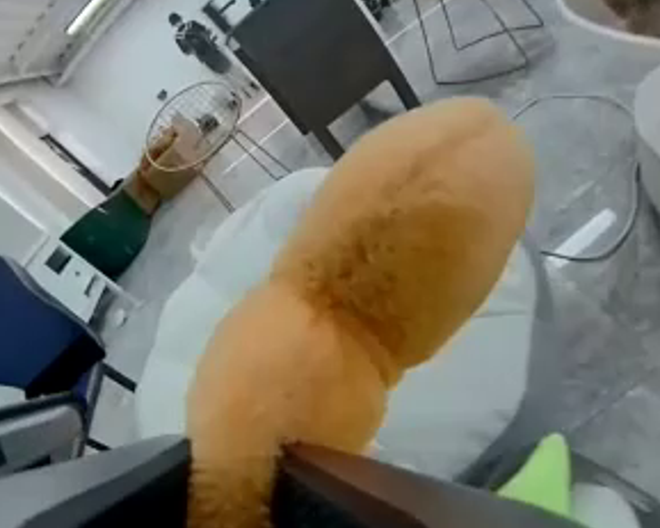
- camera distance: the spot at pixel 154,197 less than the spot at pixel 94,234?
- No.
- please estimate depth for the spot at pixel 103,232
No need to be exact. Spell it out.
- Two hundred fifty-eight centimetres.
- the camera and the spot at pixel 387,8 less than 150 centimetres apart?
- No.
- Estimate the camera's range to the spot at pixel 526,136. No need to be exact. Spell it out.
- One hundred one centimetres.
- Pick the farther one: the spot at pixel 60,142 or the spot at pixel 115,341.
- The spot at pixel 60,142.
- I'd like to know the distance between the spot at pixel 115,341 and the spot at pixel 60,142. No need to be exact. Spell it out.
- Three hundred seventy-seven centimetres.
- The spot at pixel 526,136 and the spot at pixel 94,234: distance? No need to be exact. Spell it out.
- Three hundred one centimetres.
- Could you tell me how far apart the spot at pixel 387,8 and the spot at pixel 154,197 really are? No need to be exact. Spell it out.
- Three hundred thirty-eight centimetres.
